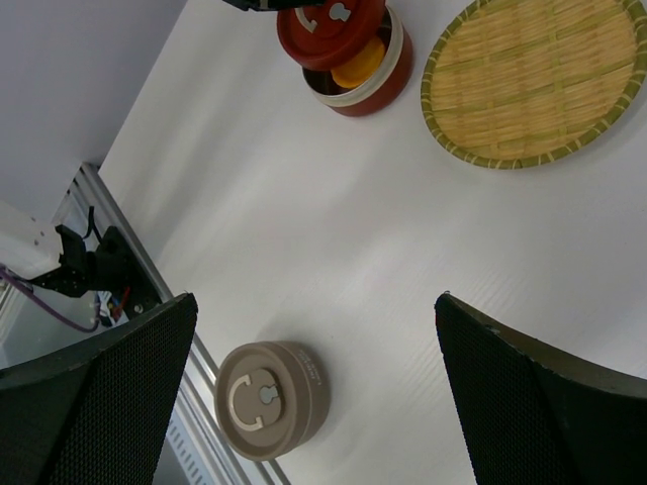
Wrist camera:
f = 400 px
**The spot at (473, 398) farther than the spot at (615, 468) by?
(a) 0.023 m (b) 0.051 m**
b

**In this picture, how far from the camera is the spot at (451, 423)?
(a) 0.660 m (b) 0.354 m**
b

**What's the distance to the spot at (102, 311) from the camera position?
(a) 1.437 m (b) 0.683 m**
b

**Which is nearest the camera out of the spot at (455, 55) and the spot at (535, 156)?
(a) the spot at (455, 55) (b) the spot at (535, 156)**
b

